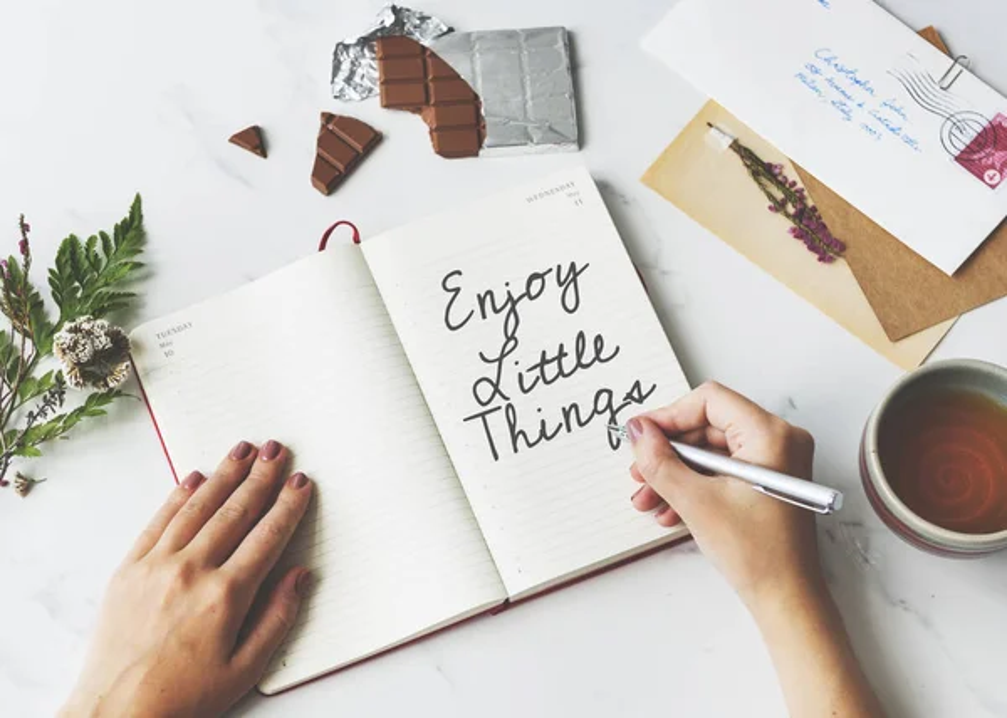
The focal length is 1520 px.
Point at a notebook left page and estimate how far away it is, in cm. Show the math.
Position in the image: (334, 437)
Endpoints: (237, 292), (428, 631)
Span in pixels = √((428 − 237)² + (631 − 292)²) = 389 px
Real span ≈ 21.5 cm
Depth = focal length × real span ÷ span in pixels = 1520 × 21.5 ÷ 389 = 84.0 cm
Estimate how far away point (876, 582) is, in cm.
84.0
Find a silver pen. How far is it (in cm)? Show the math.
Position in the image: (756, 477)
Endpoints: (608, 428), (841, 505)
Span in pixels = √((841 − 608)² + (505 − 428)²) = 245 px
Real span ≈ 12.1 cm
Depth = focal length × real span ÷ span in pixels = 1520 × 12.1 ÷ 245 = 75.1 cm
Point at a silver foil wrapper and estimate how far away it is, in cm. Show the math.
Position in the image: (519, 86)
Endpoints: (472, 32), (573, 151)
Span in pixels = √((573 − 472)² + (151 − 32)²) = 156 px
Real span ≈ 9.2 cm
Depth = focal length × real span ÷ span in pixels = 1520 × 9.2 ÷ 156 = 89.6 cm
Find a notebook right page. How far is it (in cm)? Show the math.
Position in the image: (532, 369)
Endpoints: (492, 198), (583, 571)
Span in pixels = √((583 − 492)² + (571 − 198)²) = 384 px
Real span ≈ 21.5 cm
Depth = focal length × real span ÷ span in pixels = 1520 × 21.5 ÷ 384 = 85.1 cm
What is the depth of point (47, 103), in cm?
91.8
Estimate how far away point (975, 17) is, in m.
0.910
